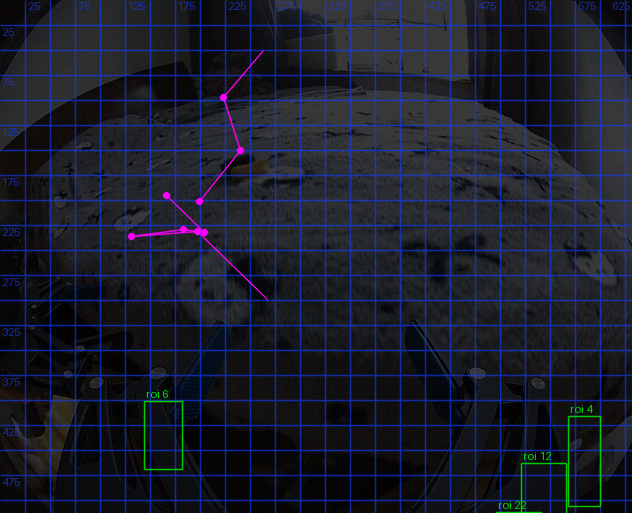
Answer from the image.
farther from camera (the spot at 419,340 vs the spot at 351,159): The spot at 351,159
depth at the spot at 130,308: 192 mm
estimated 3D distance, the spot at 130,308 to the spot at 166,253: 71 mm
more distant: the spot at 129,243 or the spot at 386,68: The spot at 386,68
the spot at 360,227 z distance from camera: 205 mm
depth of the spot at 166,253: 222 mm
